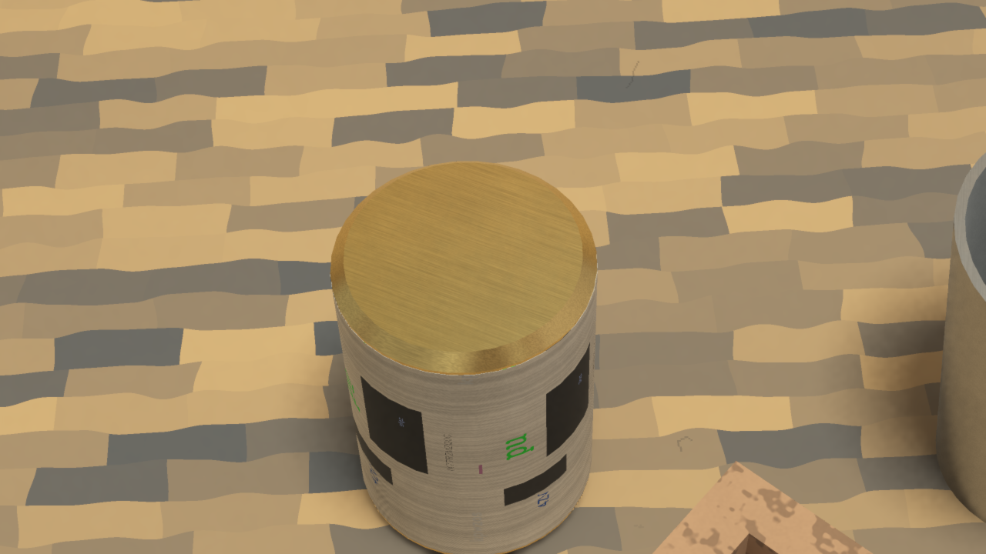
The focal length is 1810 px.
Q1. am i right that pixel (622, 66) is further from camera than pixel (593, 268)
A1. Yep

Q2. Camera-to-can near (469, 353) range? Answer in a sentence.
A2. The camera is 47.8 cm from the can near (469, 353).

Q3. Find the distance between pixel (383, 388) and the camera. Answer in a sentence.
A3. Pixel (383, 388) sits about 49.8 cm away.

Q4. Quick one: depth of pixel (545, 185)? Tell me briefly.
A4. 51.2 cm.

Q5. Pixel (144, 528) is how far from the can near (469, 353)? Tell me briefly.
A5. Straight line: 15.4 cm.

